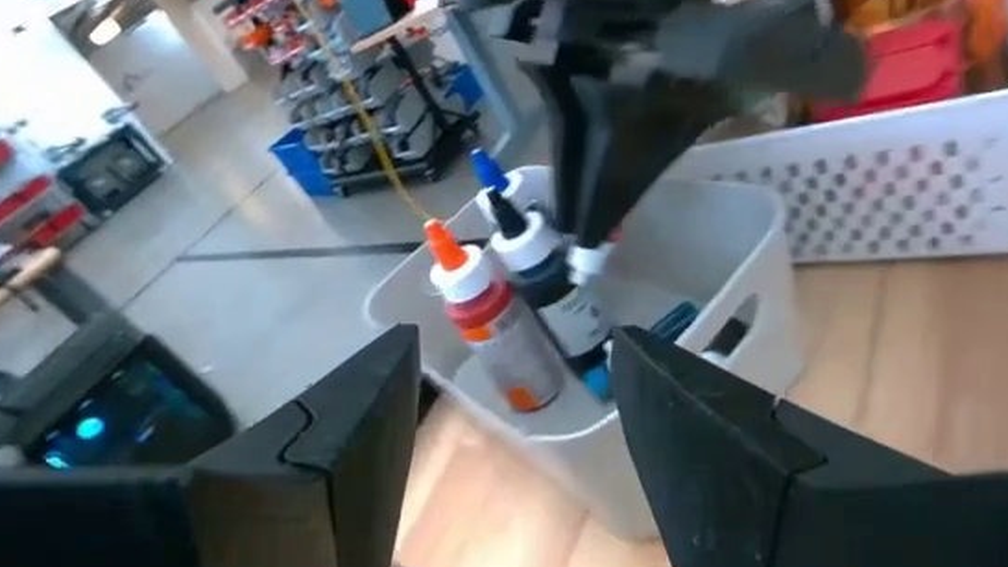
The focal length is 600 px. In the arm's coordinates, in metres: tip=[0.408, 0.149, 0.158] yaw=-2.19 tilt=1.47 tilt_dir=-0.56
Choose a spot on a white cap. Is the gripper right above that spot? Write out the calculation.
White cap: at (462, 283)
Spot straight below the gripper: below the image
Gap right in the image ≈ -0.046 m
Gap up in the image ≈ 0.158 m
Image right, in the arm's axes = (cos(yaw), sin(yaw)) = (cos(-2.19), sin(-2.19)) = (-0.580, -0.814)
Image up, in the arm's axes = (-sin(yaw), cos(yaw)) = (0.814, -0.580)
Move = gap right * image right + gap up * image up = -0.046 * (-0.580, -0.814) + 0.158 * (0.814, -0.580) = (0.155, -0.054) m
Goal = tip + move = (0.408, 0.149) + (0.155, -0.054) = (0.563, 0.095) m
Distance to move = sqrt(0.155^2 + (-0.054)^2) = 0.164 m
Lined up (within 0.02 m)? 0.164 >= 0.02, so no
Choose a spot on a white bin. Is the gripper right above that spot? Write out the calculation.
White bin: at (700, 255)
Spot straight below the gripper: below the image
Gap right in the image ≈ 0.062 m
Gap up in the image ≈ 0.183 m
Image right, in the arm's axes = (cos(yaw), sin(yaw)) = (cos(-2.19), sin(-2.19)) = (-0.580, -0.814)
Image up, in the arm's axes = (-sin(yaw), cos(yaw)) = (0.814, -0.580)
Move = gap right * image right + gap up * image up = 0.062 * (-0.580, -0.814) + 0.183 * (0.814, -0.580) = (0.113, -0.157) m
Goal = tip + move = (0.408, 0.149) + (0.113, -0.157) = (0.521, -0.008) m
Distance to move = sqrt(0.113^2 + (-0.157)^2) = 0.193 m
Lined up (within 0.02 m)? 0.193 >= 0.02, so no
